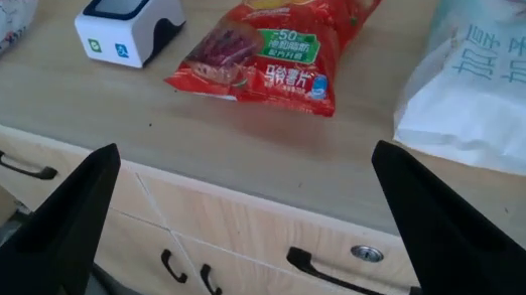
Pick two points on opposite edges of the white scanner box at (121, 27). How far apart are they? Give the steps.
Actual span ≈ 13.1 cm
Endpoints: (75, 27), (181, 27)
Span in the image = 181 - 75 = 106 px
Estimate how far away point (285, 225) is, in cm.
27.5
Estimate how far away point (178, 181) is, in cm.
30.0
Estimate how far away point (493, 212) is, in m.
0.23
